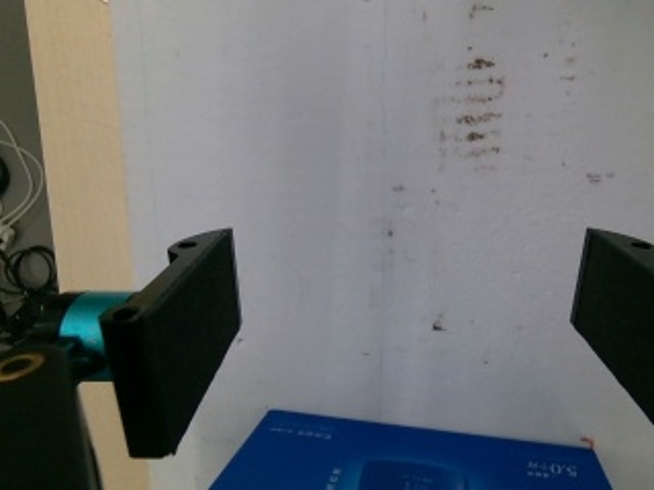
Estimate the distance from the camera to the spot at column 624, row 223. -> 269 mm
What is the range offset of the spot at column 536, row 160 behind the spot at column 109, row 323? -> 205 mm
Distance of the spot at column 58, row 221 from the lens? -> 408 mm
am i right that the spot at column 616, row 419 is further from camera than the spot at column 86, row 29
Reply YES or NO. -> NO
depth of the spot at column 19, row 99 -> 1177 mm
